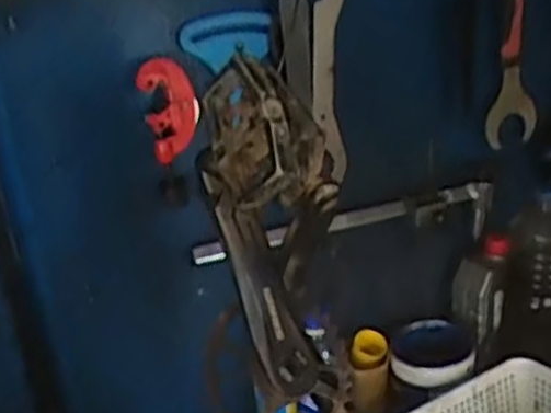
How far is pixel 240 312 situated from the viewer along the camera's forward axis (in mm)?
653

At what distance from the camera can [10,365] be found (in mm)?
842

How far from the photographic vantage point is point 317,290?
1.019 m

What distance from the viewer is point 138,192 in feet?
2.728

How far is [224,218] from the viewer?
2.125ft

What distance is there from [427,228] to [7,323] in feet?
1.610

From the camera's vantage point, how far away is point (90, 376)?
0.878 metres

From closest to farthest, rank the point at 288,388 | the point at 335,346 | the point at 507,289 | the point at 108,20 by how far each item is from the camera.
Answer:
the point at 288,388, the point at 108,20, the point at 335,346, the point at 507,289

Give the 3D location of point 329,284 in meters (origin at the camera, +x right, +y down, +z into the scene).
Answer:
(0.067, 0.098, 1.012)

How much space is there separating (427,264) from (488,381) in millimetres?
166

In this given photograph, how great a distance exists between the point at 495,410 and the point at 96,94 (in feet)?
1.870

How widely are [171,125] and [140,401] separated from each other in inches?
12.63

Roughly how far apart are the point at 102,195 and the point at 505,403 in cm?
51.7

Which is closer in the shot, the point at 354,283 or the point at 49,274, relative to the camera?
the point at 49,274

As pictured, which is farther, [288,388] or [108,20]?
[108,20]

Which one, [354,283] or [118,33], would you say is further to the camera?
[354,283]

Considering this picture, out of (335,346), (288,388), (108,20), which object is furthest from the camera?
(335,346)

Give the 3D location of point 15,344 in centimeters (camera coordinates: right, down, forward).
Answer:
(-26.9, 14.3, 83.3)

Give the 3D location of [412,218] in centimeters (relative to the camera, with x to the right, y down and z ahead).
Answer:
(16.5, 1.5, 97.2)

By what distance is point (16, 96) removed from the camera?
762 millimetres

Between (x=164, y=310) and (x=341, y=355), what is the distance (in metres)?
0.202

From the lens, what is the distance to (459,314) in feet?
3.469

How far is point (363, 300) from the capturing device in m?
1.027
